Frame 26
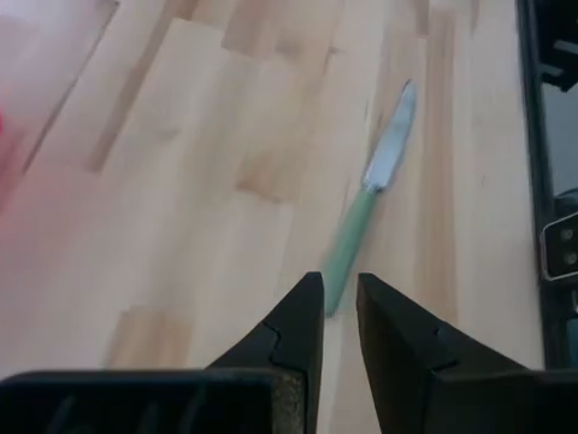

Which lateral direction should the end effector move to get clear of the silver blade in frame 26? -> Left.
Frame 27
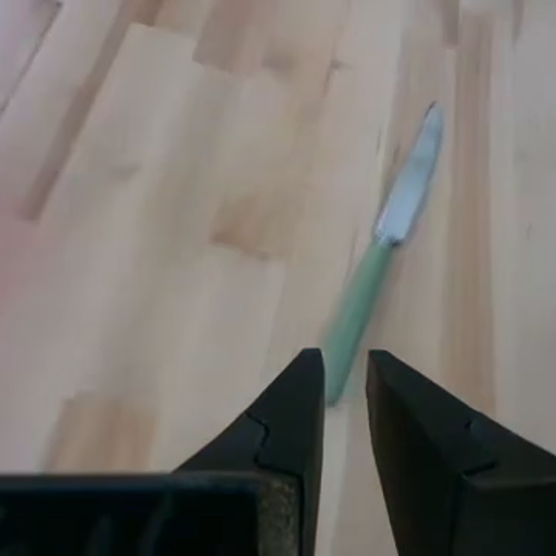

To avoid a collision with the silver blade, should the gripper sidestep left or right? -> Left.
